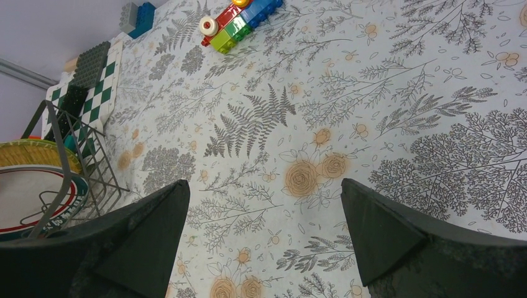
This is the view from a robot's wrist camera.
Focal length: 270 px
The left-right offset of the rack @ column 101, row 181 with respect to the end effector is 0.26 meters left.
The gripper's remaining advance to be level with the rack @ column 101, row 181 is 0.15 meters.
